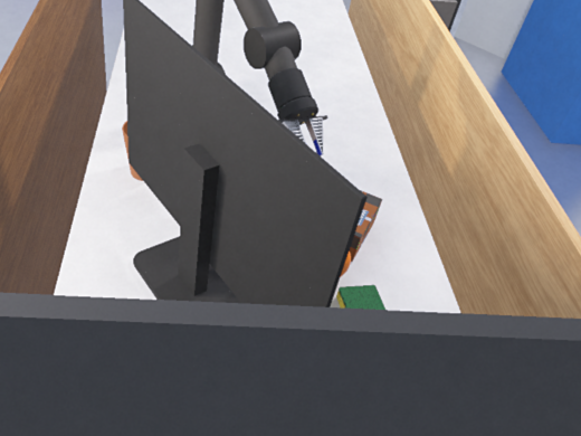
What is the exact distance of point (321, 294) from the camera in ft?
2.291

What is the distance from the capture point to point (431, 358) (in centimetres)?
44.2

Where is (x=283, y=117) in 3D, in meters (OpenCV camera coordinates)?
(-0.014, -0.179, 1.045)

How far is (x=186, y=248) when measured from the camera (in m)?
0.920

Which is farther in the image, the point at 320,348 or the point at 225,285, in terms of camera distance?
the point at 225,285

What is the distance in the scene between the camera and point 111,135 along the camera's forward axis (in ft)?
4.127

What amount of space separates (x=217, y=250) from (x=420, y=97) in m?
0.967

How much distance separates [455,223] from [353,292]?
1.615 ft

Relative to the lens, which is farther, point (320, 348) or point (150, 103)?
point (150, 103)

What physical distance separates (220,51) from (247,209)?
0.965 meters

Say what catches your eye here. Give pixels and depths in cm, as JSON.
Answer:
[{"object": "monitor", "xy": [230, 181], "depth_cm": 78.5}]

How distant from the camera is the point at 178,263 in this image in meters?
1.006

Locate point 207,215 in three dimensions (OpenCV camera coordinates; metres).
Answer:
(-0.123, -0.004, 0.844)

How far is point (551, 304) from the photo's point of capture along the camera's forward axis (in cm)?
103.3

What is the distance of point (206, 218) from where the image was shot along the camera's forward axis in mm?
848

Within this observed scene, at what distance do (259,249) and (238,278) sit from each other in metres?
0.101

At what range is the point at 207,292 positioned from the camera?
970mm
